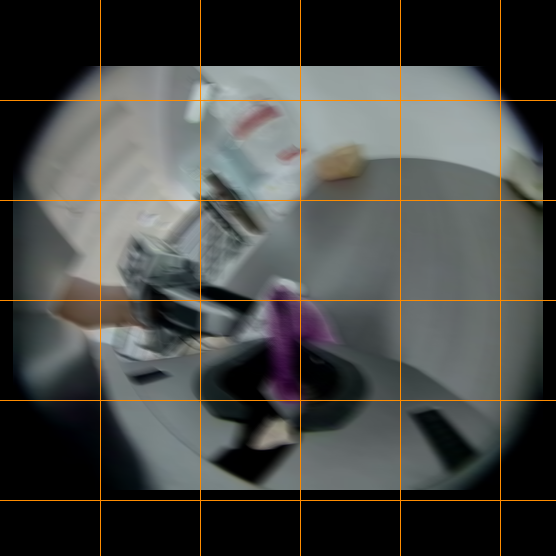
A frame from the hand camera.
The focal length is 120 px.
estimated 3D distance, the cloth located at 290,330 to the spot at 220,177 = 2.080 m
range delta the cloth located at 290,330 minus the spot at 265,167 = -0.354 m
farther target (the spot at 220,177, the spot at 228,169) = the spot at 228,169
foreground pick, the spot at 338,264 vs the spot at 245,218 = the spot at 338,264
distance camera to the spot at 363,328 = 0.112 m
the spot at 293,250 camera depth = 0.242 m
